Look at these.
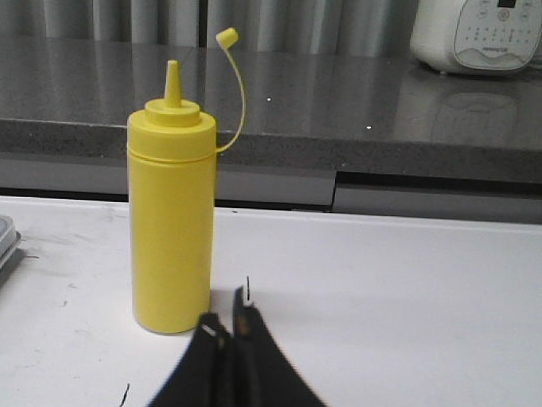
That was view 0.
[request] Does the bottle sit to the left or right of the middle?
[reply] Left
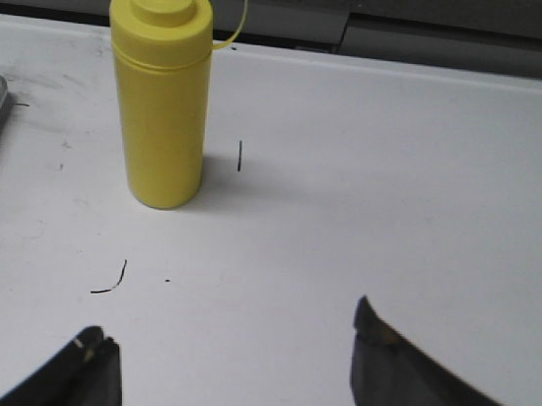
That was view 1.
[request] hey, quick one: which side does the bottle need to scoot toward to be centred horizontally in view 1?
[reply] Right
